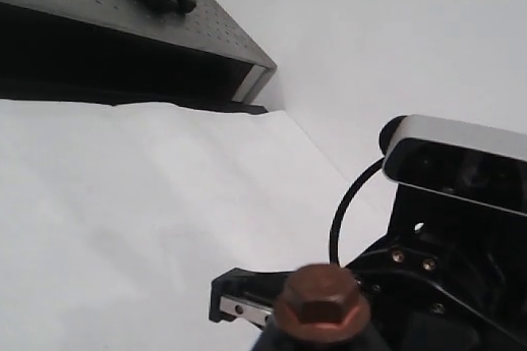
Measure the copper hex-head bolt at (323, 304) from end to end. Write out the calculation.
Actual size ≈ 1.9 cm
Endpoints: (275, 304), (368, 304)
Size in the image = 368 - 275 = 93 px
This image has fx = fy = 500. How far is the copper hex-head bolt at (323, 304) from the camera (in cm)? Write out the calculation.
Depth = focal length * actual size / size in the image = 500 * 1.9 / 93 = 10.2 cm
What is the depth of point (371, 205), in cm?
82.1
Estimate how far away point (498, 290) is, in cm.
18.3
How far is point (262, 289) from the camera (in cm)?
20.2
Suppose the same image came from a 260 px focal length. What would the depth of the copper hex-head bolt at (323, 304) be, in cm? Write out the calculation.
Depth = focal length * actual size / size in the image = 260 * 1.9 / 93 = 5.3 cm
